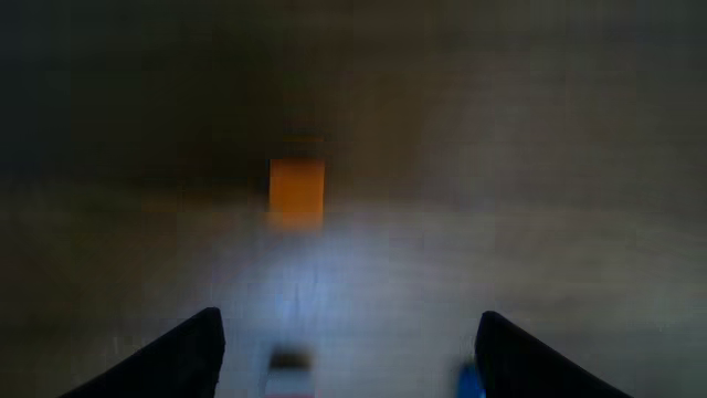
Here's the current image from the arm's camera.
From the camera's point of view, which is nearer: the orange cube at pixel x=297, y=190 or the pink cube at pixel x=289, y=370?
That's the orange cube.
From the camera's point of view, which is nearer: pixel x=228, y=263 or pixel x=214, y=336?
That's pixel x=214, y=336.
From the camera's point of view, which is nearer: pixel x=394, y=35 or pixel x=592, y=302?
That's pixel x=394, y=35.
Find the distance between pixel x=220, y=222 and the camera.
About 7.8 in from the camera.
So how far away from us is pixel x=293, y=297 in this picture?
Maybe 8.2 in.
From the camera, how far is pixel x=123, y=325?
Roughly 7.8 in.
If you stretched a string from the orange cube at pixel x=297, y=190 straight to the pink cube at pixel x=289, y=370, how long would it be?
About 4.3 in, straight-line.
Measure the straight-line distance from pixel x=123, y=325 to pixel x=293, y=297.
About 3.7 in, straight-line.
